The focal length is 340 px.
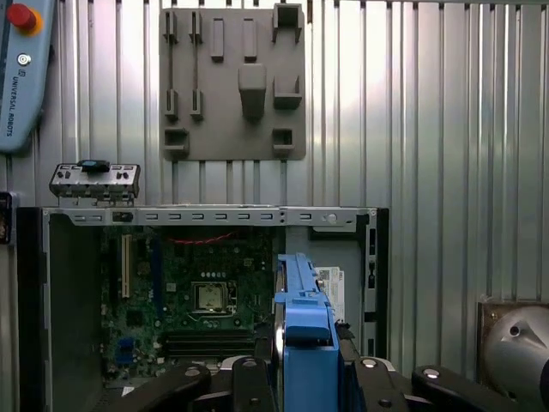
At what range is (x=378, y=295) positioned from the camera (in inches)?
13.32

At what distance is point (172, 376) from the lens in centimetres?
10.4

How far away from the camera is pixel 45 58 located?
0.451 m

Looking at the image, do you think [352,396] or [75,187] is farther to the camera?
[75,187]

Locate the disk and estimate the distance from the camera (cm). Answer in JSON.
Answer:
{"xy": [305, 318], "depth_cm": 13.8}

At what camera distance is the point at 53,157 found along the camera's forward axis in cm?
48.7

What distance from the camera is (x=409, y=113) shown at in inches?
19.99

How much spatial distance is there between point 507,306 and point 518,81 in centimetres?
34.6

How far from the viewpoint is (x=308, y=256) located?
346 mm

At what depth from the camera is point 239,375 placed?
106mm

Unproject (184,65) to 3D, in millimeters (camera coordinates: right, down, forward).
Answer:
(-129, -206, 482)

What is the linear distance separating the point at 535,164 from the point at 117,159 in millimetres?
634

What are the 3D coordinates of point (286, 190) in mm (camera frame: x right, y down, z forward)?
(18, -30, 502)

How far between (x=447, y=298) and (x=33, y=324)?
53.4 cm

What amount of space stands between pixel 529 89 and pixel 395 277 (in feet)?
1.166

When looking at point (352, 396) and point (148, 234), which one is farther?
point (148, 234)

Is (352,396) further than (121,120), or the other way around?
(121,120)

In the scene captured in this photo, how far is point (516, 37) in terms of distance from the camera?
1.687 feet
